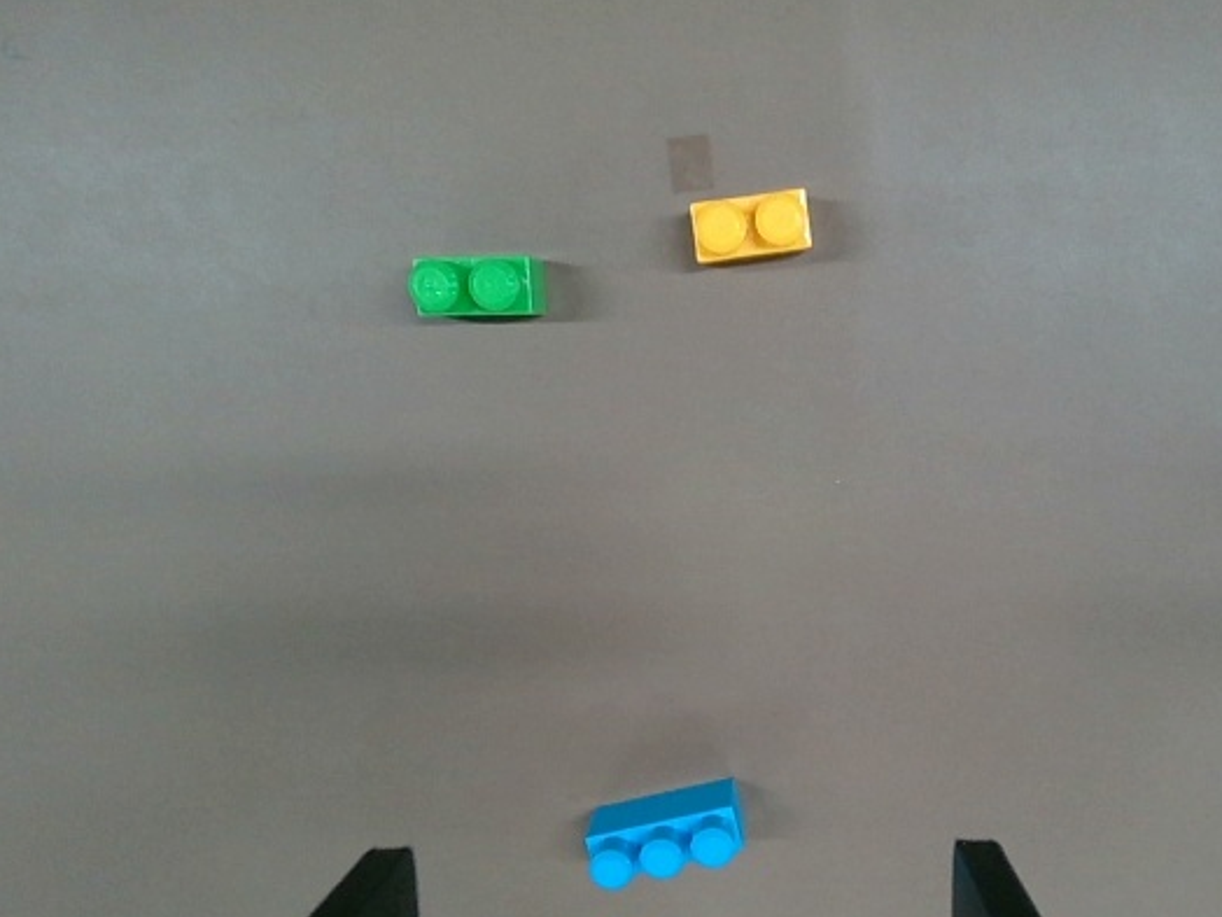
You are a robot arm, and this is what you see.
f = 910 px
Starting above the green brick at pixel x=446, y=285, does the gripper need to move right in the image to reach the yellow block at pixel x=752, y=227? yes
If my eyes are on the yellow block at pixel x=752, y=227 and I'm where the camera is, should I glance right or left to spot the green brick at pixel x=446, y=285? left
